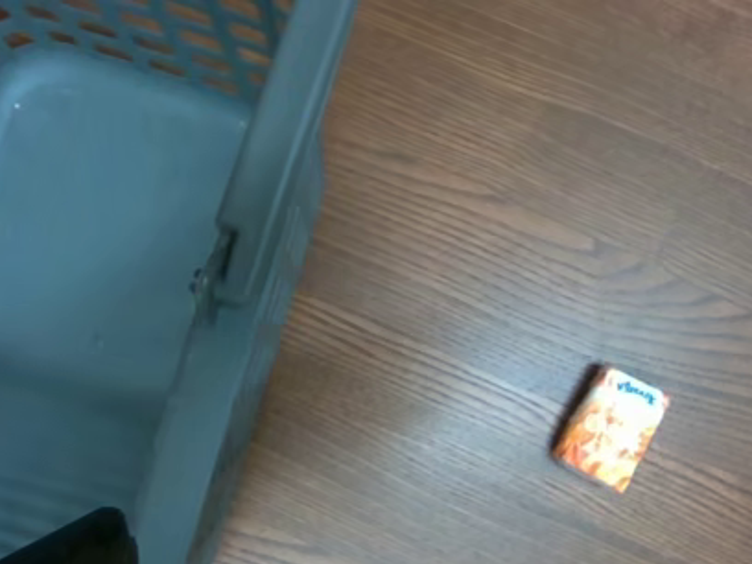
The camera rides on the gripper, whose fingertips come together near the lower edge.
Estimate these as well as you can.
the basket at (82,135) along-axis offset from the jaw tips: 35.4 centimeters
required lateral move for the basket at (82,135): left
